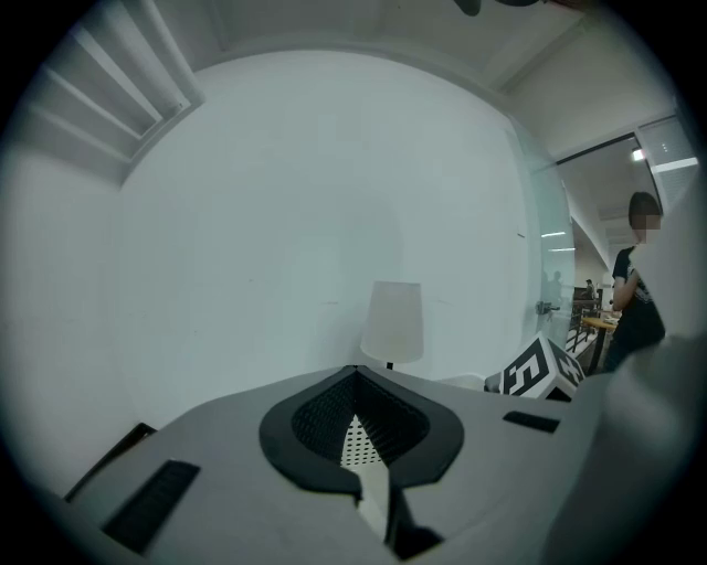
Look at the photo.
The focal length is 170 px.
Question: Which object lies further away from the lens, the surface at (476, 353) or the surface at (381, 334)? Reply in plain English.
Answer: The surface at (476, 353).

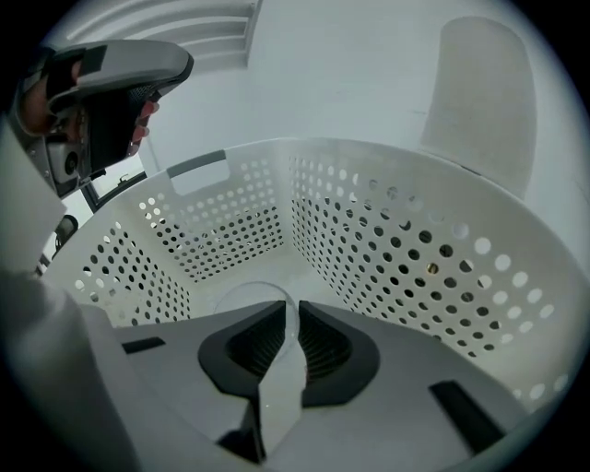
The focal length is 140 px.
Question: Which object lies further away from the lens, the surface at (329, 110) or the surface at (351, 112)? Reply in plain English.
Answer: The surface at (329, 110).

